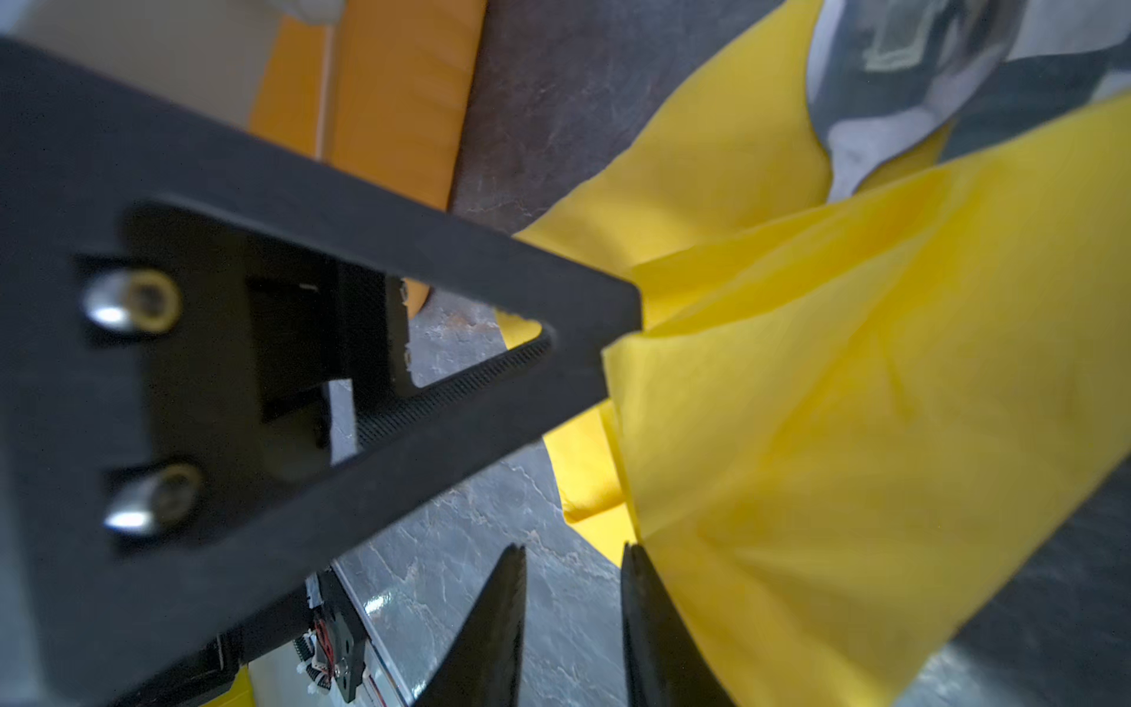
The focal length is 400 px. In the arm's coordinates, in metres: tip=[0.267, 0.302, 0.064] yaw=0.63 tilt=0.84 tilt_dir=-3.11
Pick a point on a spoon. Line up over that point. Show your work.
Spoon: at (901, 57)
Spot straight below the gripper: (566, 566)
Offset right in the image ≈ 0.058 m
Offset up in the image ≈ 0.104 m
Image right, in the arm's axes = (cos(yaw), sin(yaw)) = (cos(0.63), sin(0.63)) = (0.808, 0.589)
Image up, in the arm's axes = (-sin(yaw), cos(yaw)) = (-0.589, 0.808)
Move = offset right × image right + offset up × image up = 0.058 × (0.808, 0.589) + 0.104 × (-0.589, 0.808) = (-0.014, 0.118) m
New position = tip + move = (0.267, 0.302) + (-0.014, 0.118) = (0.253, 0.420) m
Length of the move = √((-0.014)² + 0.118²) = 0.119 m
Lined up before the move (within 0.02 m)? 0.119 ≥ 0.02, so no
